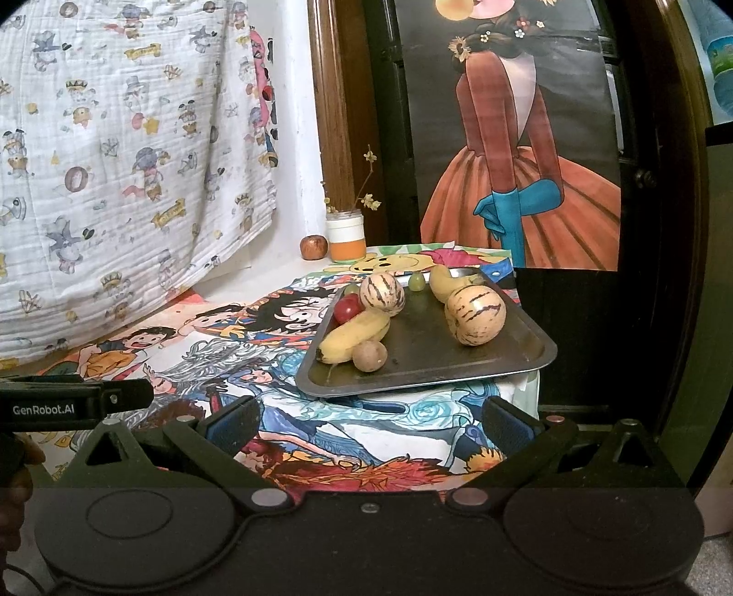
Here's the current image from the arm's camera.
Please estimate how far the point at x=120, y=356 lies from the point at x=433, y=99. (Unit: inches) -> Approximately 37.0in.
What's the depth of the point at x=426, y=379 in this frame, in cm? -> The point at x=426, y=379 sits about 24.1cm away.
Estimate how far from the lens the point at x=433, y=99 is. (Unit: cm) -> Roughly 81.2cm.
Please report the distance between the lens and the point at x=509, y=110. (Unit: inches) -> It's 29.6in away.
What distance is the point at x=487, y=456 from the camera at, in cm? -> It's 17.4cm away.
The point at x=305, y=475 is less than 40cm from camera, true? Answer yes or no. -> yes
